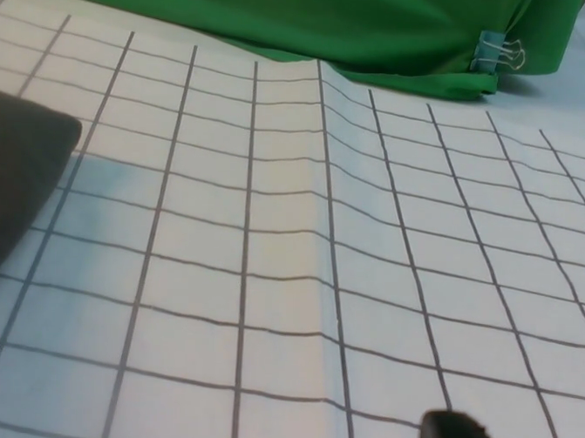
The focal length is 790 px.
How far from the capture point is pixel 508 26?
65.8 cm

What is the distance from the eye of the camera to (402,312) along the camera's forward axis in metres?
0.40

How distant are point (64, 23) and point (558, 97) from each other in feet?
1.40

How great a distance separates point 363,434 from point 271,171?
7.74 inches

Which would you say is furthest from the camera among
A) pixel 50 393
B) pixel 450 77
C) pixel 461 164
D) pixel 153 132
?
pixel 450 77

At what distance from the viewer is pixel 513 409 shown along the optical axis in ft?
1.17

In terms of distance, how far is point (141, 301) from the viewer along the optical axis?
351 millimetres

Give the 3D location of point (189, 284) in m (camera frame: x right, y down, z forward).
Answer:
(-0.049, 0.031, 0.370)

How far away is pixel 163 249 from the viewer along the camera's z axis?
386 mm

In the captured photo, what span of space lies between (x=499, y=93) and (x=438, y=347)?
37.0 centimetres

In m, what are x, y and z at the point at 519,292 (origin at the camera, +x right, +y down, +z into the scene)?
(0.125, 0.041, 0.440)

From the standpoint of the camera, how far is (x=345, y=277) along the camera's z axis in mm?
409

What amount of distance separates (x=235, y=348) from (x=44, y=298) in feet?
0.28

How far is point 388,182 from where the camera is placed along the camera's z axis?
504 mm

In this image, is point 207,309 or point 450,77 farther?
point 450,77

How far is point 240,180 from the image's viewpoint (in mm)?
459

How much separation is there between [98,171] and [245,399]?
17.1 cm

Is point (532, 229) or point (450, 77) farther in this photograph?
point (450, 77)

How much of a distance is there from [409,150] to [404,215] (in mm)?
89

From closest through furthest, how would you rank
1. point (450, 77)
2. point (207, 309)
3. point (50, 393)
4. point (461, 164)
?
point (50, 393) < point (207, 309) < point (461, 164) < point (450, 77)

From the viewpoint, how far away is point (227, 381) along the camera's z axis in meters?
0.33

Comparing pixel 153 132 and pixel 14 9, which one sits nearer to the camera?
pixel 153 132

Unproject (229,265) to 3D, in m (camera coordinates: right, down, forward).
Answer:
(-0.031, 0.023, 0.391)
